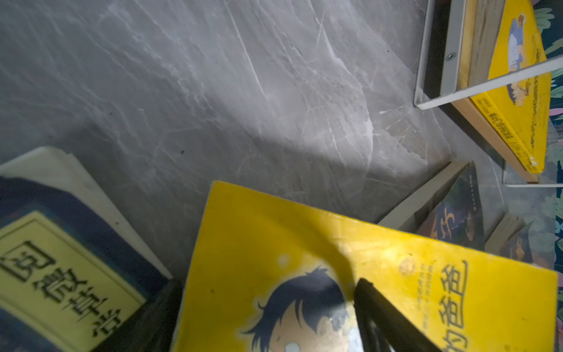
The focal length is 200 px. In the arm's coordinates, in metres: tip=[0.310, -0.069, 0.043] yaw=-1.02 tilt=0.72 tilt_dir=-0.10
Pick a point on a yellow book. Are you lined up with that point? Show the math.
Yellow book: pixel (282, 258)
Spot straight below the gripper: (268, 292)
Error right in the picture ≈ 0.000 m
Error up in the picture ≈ 0.017 m
Picture right, in the arm's axes = (cos(yaw), sin(yaw)) = (cos(-1.02), sin(-1.02)) = (0.523, -0.852)
Picture up, in the arm's axes = (-sin(yaw), cos(yaw)) = (0.852, 0.523)
Move = error right * picture right + error up * picture up = 0.000 * (0.523, -0.852) + 0.017 * (0.852, 0.523) = (0.014, 0.009) m
New position = tip + move = (0.310, -0.069) + (0.014, 0.009) = (0.324, -0.060) m
Distance to move = sqrt(0.014^2 + 0.009^2) = 0.017 m
Lined up (within 0.02 m)? 0.017 < 0.02, so yes
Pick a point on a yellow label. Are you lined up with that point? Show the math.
Yellow label: pixel (63, 292)
Spot straight below the gripper: (268, 292)
Error right in the picture ≈ -0.077 m
Error up in the picture ≈ 0.010 m
Picture right, in the arm's axes = (cos(yaw), sin(yaw)) = (cos(-1.02), sin(-1.02)) = (0.523, -0.852)
Picture up, in the arm's axes = (-sin(yaw), cos(yaw)) = (0.852, 0.523)
Move = error right * picture right + error up * picture up = -0.077 * (0.523, -0.852) + 0.010 * (0.852, 0.523) = (-0.032, 0.071) m
New position = tip + move = (0.310, -0.069) + (-0.032, 0.071) = (0.278, 0.002) m
Distance to move = sqrt((-0.032)^2 + 0.071^2) = 0.078 m
Lined up (within 0.02 m)? 0.078 >= 0.02, so no
